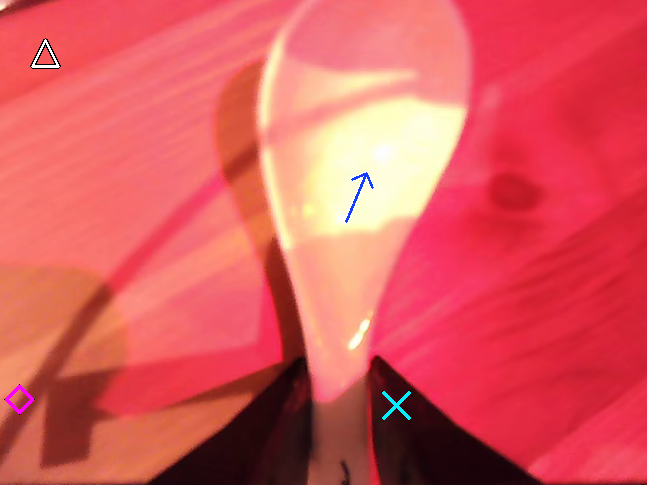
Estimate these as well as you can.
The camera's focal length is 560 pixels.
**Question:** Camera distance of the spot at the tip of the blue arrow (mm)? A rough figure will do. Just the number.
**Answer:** 129

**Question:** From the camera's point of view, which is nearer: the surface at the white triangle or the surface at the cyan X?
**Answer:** surface at the cyan X

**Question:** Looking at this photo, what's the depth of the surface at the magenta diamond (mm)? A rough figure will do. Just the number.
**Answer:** 123

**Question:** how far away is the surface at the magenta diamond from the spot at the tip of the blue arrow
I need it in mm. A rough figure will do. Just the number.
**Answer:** 92

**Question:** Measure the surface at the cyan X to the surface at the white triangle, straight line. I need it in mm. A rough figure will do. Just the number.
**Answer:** 108

